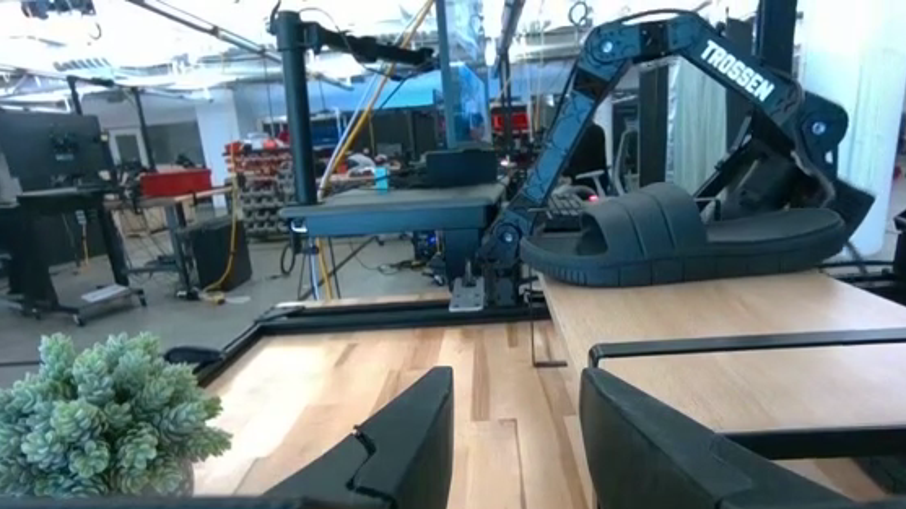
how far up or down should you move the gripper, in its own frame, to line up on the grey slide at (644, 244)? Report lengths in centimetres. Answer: The up/down offset of the grey slide at (644, 244) from the tool axis, in the gripper's frame, is 4.9 cm down.
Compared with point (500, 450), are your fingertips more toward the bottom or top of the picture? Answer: The fingertips are closer to the top edge than point (500, 450).
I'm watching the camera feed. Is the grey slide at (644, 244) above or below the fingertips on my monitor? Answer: The grey slide at (644, 244) appears above the fingertips in the image.
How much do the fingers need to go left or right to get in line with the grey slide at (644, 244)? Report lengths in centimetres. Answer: Centering the tool tip on the grey slide at (644, 244) calls for a sideways translation of 12.9 cm to the right.
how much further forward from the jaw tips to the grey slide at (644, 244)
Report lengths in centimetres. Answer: For the fingertips to be even with the grey slide at (644, 244), the arm must advance 31.5 cm.
